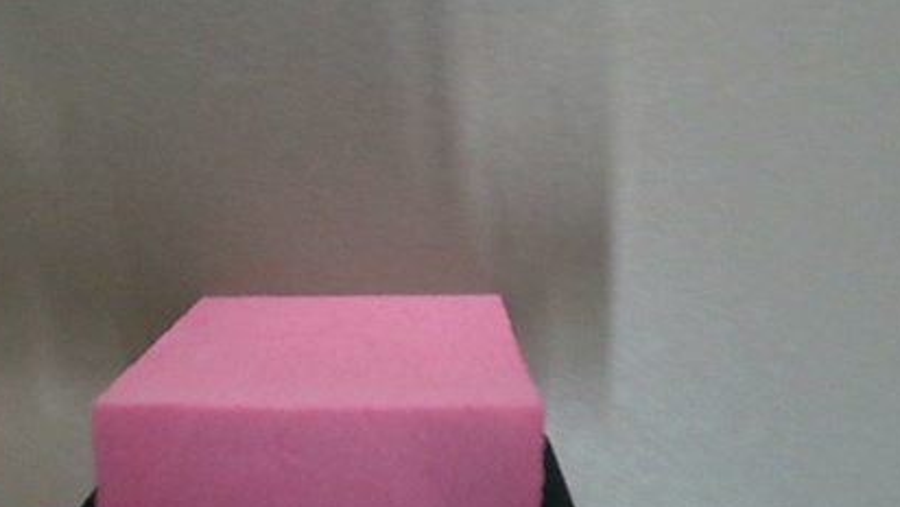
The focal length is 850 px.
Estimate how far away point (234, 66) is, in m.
0.16
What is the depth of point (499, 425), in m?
0.11
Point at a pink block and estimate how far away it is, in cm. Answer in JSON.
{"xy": [324, 475], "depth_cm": 10.9}
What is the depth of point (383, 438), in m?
0.11
